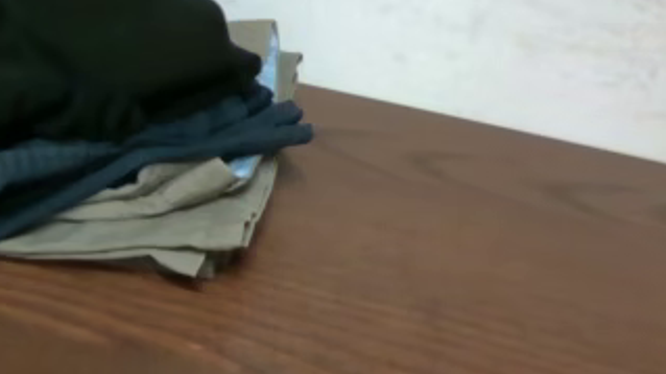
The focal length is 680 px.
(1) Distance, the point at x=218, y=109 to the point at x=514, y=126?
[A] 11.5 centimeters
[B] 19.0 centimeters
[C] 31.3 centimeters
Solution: C
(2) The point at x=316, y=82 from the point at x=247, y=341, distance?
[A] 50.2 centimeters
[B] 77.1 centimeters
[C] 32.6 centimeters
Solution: C
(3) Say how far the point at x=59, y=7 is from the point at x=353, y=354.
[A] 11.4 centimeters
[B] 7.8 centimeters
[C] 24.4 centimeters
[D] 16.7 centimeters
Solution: C
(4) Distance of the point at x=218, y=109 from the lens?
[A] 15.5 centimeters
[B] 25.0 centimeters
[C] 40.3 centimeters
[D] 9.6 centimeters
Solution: C
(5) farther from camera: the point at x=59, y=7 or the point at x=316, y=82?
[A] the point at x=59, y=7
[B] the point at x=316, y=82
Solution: B
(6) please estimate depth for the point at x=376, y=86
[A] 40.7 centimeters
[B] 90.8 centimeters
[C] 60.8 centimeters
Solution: C
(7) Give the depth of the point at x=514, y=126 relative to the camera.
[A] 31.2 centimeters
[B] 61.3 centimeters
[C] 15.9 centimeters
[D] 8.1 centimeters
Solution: B
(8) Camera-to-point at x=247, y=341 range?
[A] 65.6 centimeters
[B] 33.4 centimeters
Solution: B
